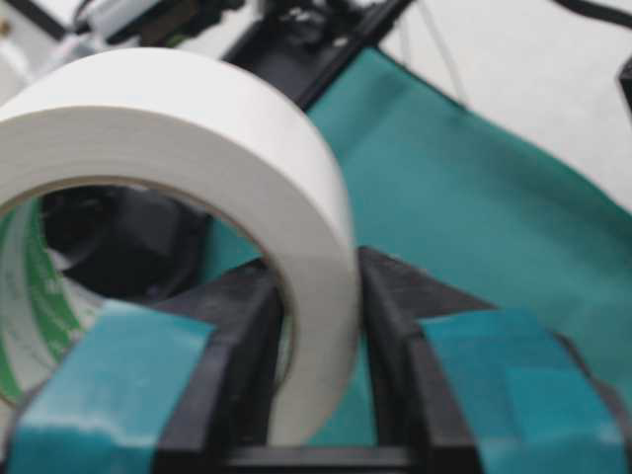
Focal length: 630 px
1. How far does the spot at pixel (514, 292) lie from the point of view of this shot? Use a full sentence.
The estimated depth of the spot at pixel (514, 292) from the camera is 47.3 cm.
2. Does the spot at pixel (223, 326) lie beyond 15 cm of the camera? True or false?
False
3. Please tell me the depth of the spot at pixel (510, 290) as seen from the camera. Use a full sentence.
The spot at pixel (510, 290) appears at a camera distance of 47.6 cm.
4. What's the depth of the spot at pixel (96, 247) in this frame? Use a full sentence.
The camera is separated from the spot at pixel (96, 247) by 54.0 cm.
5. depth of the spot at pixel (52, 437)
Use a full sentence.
The estimated depth of the spot at pixel (52, 437) from the camera is 6.6 cm.
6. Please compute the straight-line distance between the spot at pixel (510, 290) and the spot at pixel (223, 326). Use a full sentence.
The vector from the spot at pixel (510, 290) to the spot at pixel (223, 326) has a length of 41.7 cm.
